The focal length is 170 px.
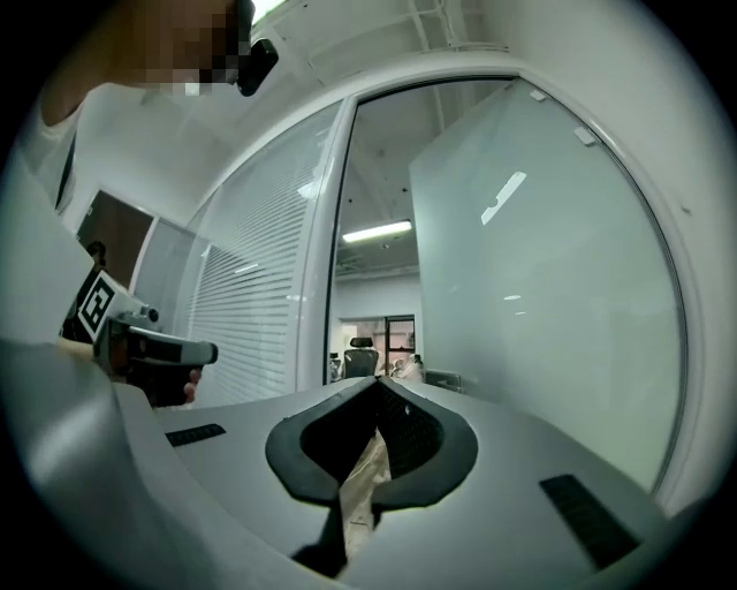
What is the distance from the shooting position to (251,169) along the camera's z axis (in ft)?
2.54

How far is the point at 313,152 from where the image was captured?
1.714ft

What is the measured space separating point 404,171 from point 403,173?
51 mm

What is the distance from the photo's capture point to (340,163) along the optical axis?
1.465 ft

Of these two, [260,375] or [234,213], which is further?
[234,213]

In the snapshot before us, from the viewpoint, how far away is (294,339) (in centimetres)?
32.9

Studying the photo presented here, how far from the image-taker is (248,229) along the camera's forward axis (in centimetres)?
55.8

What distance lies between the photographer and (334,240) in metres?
0.39

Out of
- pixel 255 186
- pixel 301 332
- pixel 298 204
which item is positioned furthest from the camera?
pixel 255 186

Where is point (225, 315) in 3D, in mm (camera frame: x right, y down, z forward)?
(-500, 80, 493)

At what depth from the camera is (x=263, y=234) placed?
0.50m

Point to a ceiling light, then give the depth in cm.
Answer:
(377, 229), 270.8 cm

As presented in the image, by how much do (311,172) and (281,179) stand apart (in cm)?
17.7

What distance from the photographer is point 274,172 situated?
612 mm

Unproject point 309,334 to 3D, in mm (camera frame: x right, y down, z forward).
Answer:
(-117, 81, 315)

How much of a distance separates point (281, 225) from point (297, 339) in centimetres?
34.9

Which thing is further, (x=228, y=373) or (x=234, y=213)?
(x=234, y=213)

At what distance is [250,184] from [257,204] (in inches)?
10.52

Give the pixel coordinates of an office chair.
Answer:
(362, 350)
